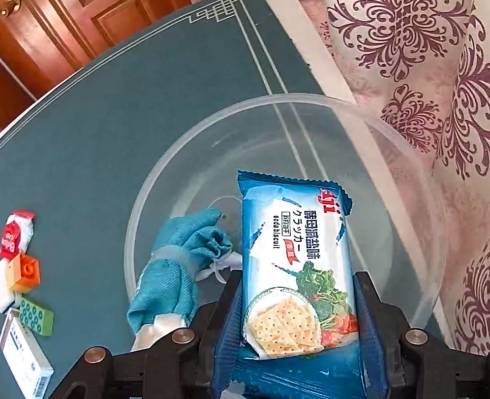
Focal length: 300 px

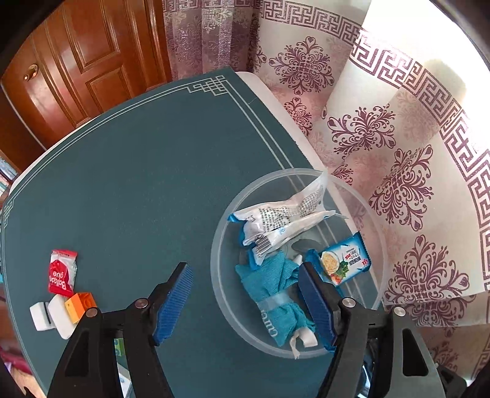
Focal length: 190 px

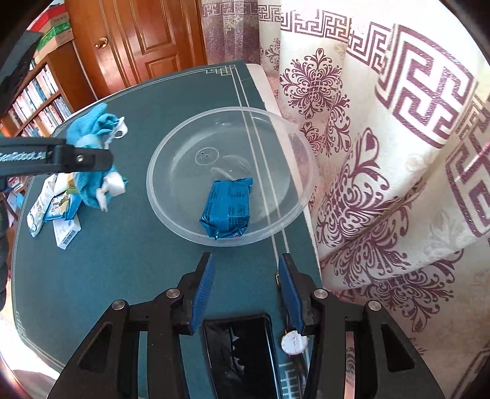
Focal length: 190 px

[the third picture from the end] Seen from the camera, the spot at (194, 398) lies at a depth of 7 centimeters.
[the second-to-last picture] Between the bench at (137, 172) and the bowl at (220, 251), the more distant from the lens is the bench.
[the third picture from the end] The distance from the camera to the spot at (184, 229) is 20 centimeters.
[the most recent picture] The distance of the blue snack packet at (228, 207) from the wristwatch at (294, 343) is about 17 centimeters.
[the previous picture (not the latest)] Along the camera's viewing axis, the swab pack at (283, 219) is 19 centimeters out.
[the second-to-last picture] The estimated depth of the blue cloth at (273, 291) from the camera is 17 centimeters.
